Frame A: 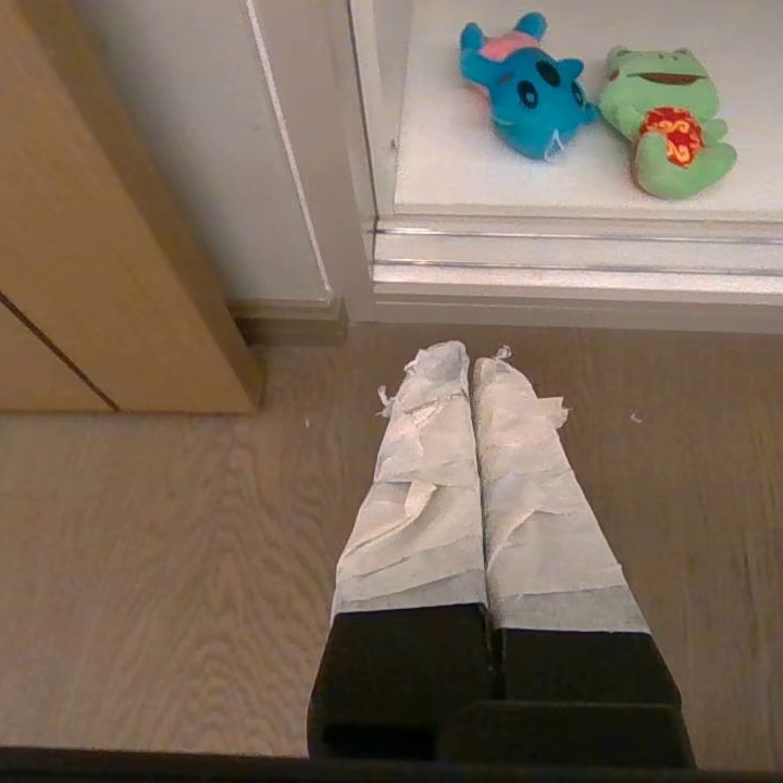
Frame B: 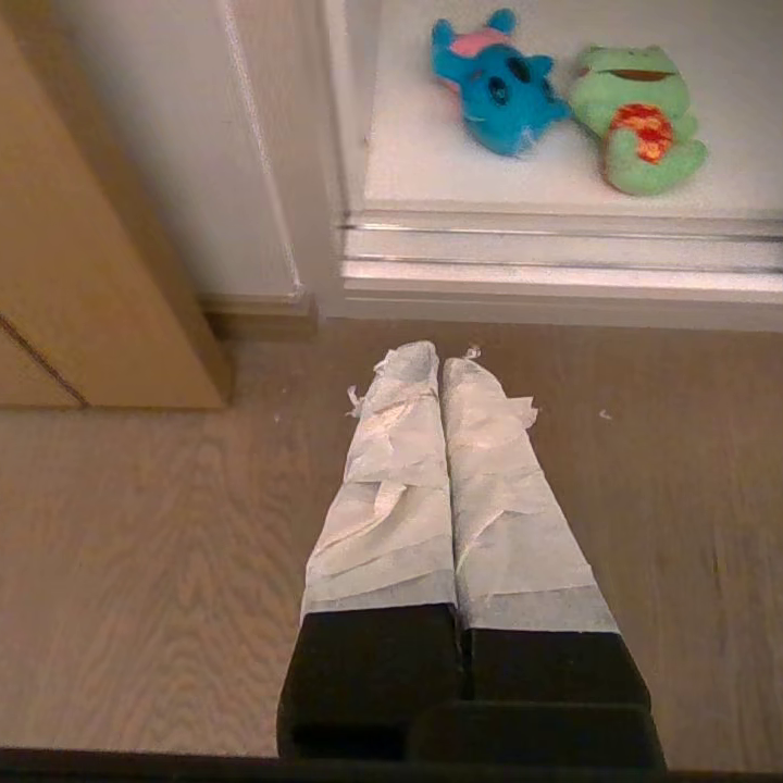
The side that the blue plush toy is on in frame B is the right.
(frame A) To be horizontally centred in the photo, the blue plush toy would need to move left.
